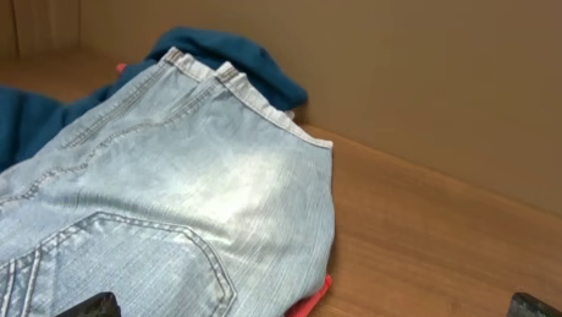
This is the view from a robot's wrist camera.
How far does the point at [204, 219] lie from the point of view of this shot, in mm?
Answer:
303 millimeters
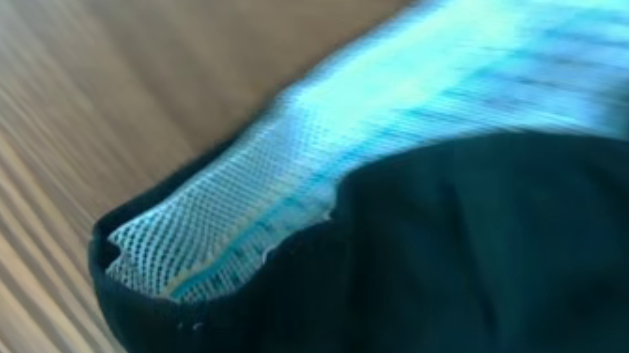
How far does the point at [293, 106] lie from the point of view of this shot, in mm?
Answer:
158 millimeters
